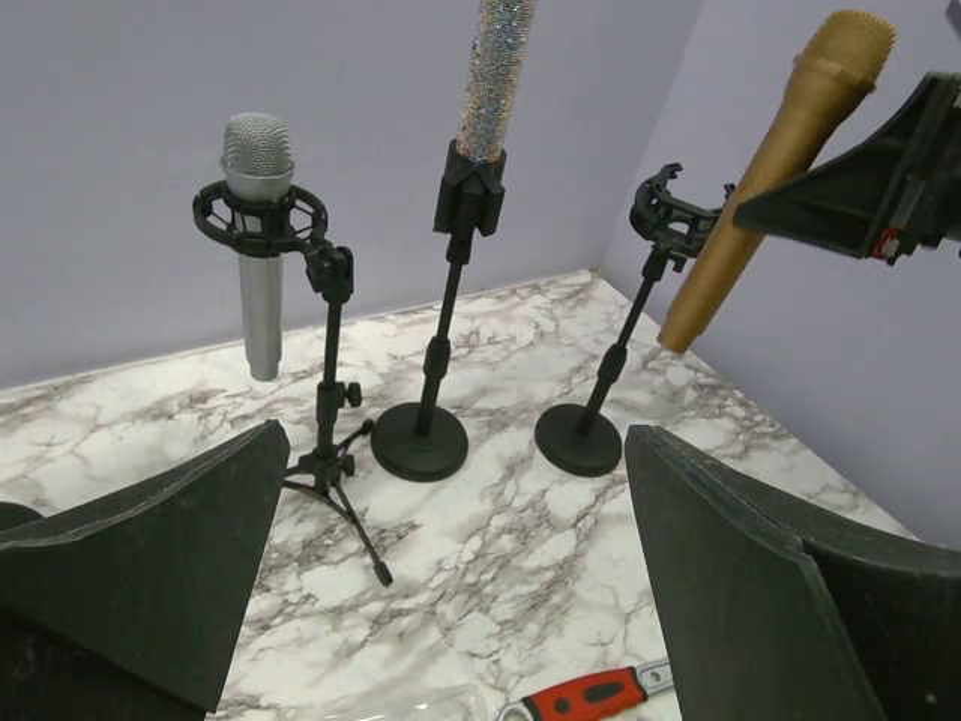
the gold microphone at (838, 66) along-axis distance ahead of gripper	27 cm.
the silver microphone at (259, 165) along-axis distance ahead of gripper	28 cm.
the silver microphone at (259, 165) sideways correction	15 cm to the left.
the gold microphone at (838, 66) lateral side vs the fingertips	Right.
